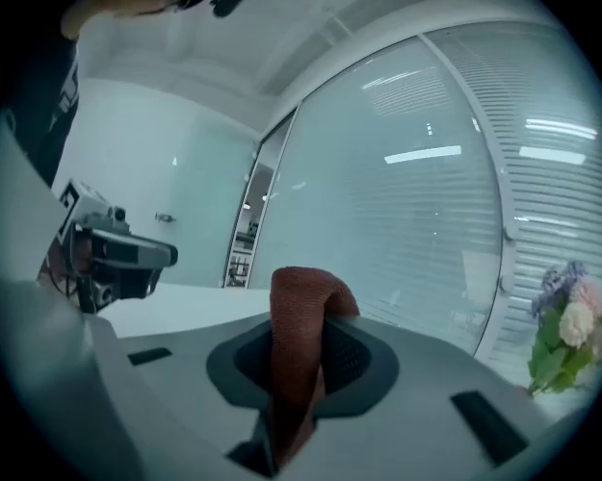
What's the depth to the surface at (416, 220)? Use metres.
around 0.289 m

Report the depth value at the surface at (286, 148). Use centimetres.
around 98.1 cm

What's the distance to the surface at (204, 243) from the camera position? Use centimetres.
around 154.9 cm

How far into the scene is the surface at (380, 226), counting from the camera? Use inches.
around 14.3 in

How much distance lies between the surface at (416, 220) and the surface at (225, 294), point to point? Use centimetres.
around 68.1 cm

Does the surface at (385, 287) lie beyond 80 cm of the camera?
no

